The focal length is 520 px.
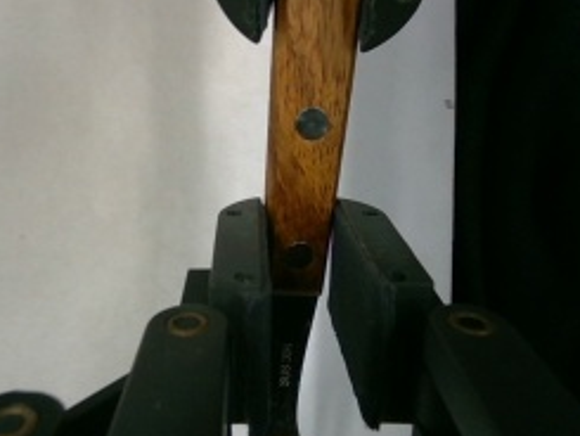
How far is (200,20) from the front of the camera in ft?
0.568

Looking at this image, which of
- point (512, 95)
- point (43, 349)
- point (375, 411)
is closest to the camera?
point (375, 411)

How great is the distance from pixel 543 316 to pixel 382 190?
9.4 centimetres

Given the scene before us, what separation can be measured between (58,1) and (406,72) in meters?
0.123

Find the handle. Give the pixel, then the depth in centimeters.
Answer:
(311, 98), 8.1 centimeters

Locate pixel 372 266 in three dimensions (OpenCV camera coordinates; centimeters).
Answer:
(1.2, 0.7, 7.4)

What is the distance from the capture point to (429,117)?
0.567 ft

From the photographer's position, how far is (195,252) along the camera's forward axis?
168 millimetres

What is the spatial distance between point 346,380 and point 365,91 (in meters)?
0.095

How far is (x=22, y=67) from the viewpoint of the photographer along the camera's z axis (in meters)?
0.171

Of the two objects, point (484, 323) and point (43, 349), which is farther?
point (43, 349)

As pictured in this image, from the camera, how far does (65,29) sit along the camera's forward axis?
0.564 ft

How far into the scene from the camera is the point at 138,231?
16.8 cm

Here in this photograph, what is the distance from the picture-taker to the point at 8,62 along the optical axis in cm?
17.1

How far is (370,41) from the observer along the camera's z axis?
7.7cm

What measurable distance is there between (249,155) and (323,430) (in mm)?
92

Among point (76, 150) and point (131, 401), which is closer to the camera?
point (131, 401)

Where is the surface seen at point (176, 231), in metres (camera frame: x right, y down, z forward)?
(-0.038, 0.004, 0.169)
